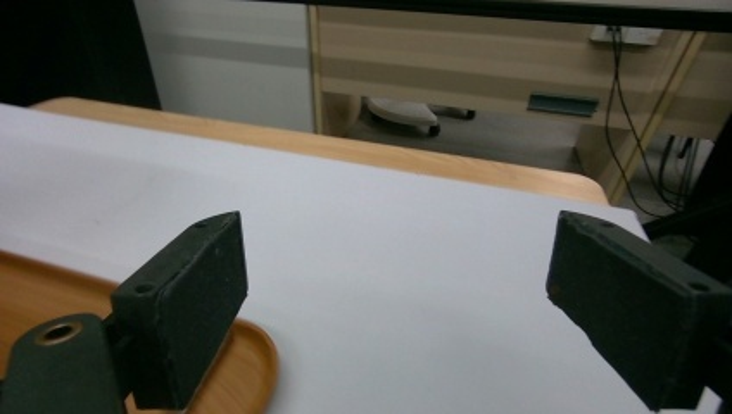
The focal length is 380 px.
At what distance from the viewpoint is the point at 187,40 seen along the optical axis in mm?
1480

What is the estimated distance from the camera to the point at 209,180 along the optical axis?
367mm

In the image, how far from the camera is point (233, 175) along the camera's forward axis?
0.37m

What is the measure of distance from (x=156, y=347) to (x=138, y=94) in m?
1.55

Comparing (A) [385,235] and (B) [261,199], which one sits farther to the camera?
(B) [261,199]

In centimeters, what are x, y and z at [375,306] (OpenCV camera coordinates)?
(0.7, 6.5, 24.2)

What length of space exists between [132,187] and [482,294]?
32.6cm

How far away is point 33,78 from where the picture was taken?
3.478 ft

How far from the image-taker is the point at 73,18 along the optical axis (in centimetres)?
110.1

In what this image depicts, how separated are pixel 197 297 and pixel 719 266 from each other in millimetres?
1429

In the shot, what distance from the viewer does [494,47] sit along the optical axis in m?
1.19

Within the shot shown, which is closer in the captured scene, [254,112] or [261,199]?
[261,199]

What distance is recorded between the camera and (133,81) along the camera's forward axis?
4.303ft

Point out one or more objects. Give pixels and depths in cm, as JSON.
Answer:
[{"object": "tray", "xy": [251, 370], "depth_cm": 20.0}]

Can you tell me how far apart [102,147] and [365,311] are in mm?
372

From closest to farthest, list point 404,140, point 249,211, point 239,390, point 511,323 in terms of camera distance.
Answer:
point 239,390
point 511,323
point 249,211
point 404,140

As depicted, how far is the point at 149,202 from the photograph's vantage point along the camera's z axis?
0.33 m

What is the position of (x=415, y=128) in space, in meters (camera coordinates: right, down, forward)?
(0.258, -0.403, 1.938)
